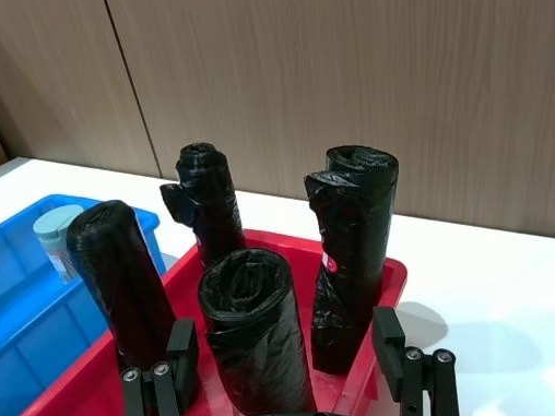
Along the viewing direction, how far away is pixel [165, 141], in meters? Roughly 0.620 m
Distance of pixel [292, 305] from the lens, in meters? Roughly 0.189 m
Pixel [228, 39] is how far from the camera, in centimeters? Roughly 47.9 cm
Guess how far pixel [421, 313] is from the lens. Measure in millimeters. Roughly 374 mm
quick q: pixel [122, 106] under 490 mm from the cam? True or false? False
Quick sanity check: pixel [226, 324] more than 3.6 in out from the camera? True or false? True
